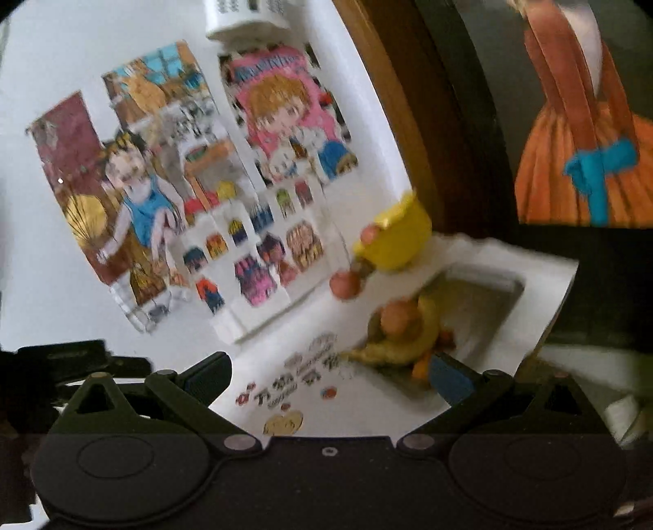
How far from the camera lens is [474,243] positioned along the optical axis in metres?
0.66

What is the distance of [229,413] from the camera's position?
0.52 metres

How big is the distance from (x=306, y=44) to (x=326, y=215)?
444 millimetres

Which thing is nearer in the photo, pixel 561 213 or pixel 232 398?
pixel 232 398

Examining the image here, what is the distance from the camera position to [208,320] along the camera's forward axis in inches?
24.15

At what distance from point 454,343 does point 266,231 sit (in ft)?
1.43

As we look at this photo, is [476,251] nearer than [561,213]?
Yes

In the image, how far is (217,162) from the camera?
1.816 feet

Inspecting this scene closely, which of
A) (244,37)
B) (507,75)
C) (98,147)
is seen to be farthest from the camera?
(507,75)

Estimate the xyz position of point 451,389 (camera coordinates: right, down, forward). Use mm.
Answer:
(46, 41, 103)

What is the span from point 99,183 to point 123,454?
23.22 inches

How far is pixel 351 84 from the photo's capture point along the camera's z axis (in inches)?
26.20

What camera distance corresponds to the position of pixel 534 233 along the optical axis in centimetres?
79.8

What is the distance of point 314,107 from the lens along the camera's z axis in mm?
635

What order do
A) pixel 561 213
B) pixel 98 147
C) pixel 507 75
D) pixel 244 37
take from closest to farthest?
1. pixel 98 147
2. pixel 244 37
3. pixel 507 75
4. pixel 561 213

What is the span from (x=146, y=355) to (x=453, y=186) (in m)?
0.85

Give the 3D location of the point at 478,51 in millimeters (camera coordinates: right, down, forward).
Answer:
(390, -599, 559)

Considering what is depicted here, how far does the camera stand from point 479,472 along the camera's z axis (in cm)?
4.3

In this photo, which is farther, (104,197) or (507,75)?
(507,75)

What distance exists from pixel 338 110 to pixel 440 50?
13.96 inches

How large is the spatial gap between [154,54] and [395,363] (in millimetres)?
742

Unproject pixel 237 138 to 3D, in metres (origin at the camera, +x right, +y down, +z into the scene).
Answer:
(-0.190, -0.292, 0.563)

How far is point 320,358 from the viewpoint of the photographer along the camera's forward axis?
22.01 inches
